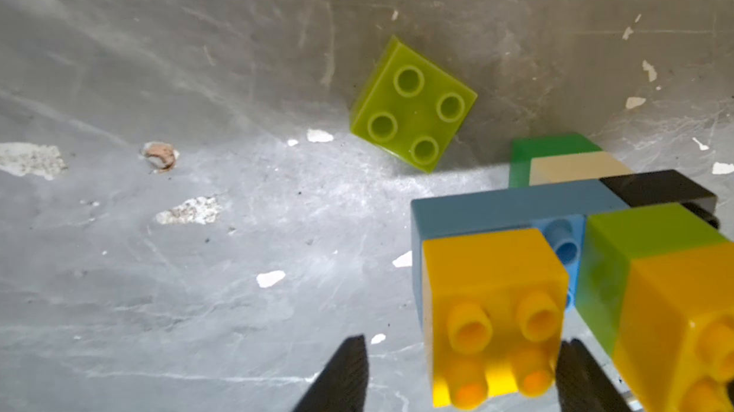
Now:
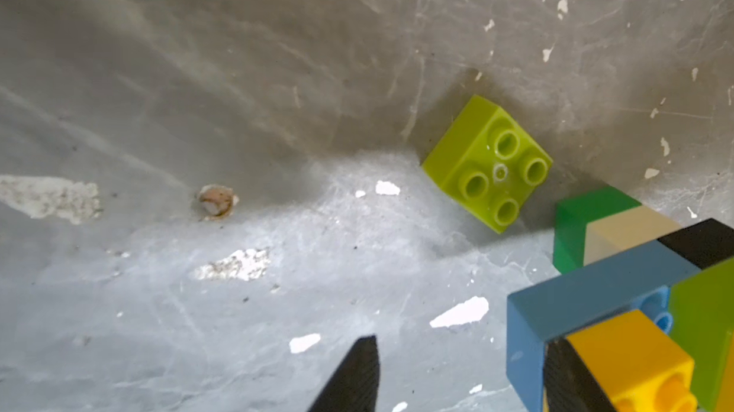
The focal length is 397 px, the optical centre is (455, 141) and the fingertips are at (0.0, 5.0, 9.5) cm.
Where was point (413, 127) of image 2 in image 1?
[333, 74]
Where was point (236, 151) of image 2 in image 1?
[165, 110]
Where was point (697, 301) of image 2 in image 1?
[612, 233]
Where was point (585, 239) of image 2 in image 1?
[530, 174]
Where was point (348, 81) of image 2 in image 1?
[255, 35]
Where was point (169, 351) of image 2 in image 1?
[152, 283]
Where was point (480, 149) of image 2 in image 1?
[383, 89]
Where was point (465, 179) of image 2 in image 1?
[370, 120]
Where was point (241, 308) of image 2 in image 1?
[205, 248]
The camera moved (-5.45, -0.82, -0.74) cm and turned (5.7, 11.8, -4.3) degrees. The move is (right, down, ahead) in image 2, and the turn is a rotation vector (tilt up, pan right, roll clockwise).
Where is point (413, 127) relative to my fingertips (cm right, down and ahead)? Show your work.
Same point in image 1: (333, 74)
Lens distortion: small
With the camera's turn undone = (333, 74) rotated by (-5.7, -11.8, 4.3) degrees = (243, 97)
Shift in x = 243 - 413 = -170 px
Pixels from centre = 243 - 455 = -212 px
Depth = (focal length * move right - pixels from centre * move ahead) / shift = (397 * (-5.45) - (-212) * (-0.74)) / (-170) = (-2163.65 - 156.88) / (-170) = -2320.53 / (-170) = 13.7 cm
Right of the camera = (x - centre x) * depth / focal length = (413 - 455) * 13.7 / 397 = -1.4 cm
Down from the camera = (y - centre y) * depth / focal length = (127 - 141) * 13.7 / 397 = -0.5 cm
From the fingertips = (right, down, depth) - fingertips = (-1.4, -0.5, 13.7) - (0.0, 5.0, 9.5) = (-1.4, -5.5, 4.2) cm
Would the fingertips close on that exact spot? no
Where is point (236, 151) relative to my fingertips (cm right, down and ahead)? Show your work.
Same point in image 1: (165, 110)
Lens distortion: small
With the camera's turn undone = (165, 110) rotated by (-5.7, -11.8, 4.3) degrees = (20, 118)
Shift in x = 20 - 236 = -216 px
Pixels from centre = 20 - 455 = -435 px
Depth = (focal length * move right - pixels from centre * move ahead) / shift = (397 * (-5.45) - (-435) * (-0.74)) / (-216) = (-2163.65 - 321.9) / (-216) = -2485.55 / (-216) = 11.5 cm
Right of the camera = (x - centre x) * depth / focal length = (236 - 455) * 11.5 / 397 = -6.3 cm
Down from the camera = (y - centre y) * depth / focal length = (151 - 141) * 11.5 / 397 = 0.3 cm
From the fingertips = (right, down, depth) - fingertips = (-6.3, 0.3, 11.5) - (0.0, 5.0, 9.5) = (-6.3, -4.7, 2.0) cm
Would the fingertips close on that exact spot? no
